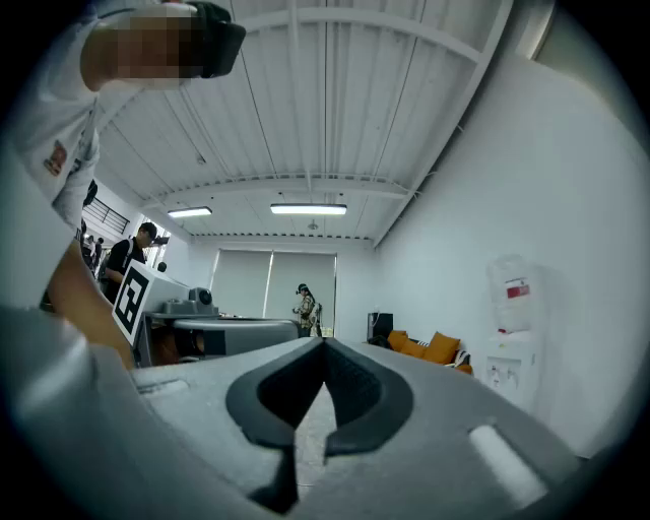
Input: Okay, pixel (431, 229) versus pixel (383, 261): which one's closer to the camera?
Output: Pixel (431, 229)
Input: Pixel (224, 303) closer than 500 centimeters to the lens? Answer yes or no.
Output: Yes
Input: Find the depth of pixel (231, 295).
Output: Roughly 364 centimeters
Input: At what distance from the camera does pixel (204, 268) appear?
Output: Roughly 371 centimeters
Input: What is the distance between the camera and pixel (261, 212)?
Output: Roughly 303 centimeters
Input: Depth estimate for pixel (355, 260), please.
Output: Roughly 399 centimeters
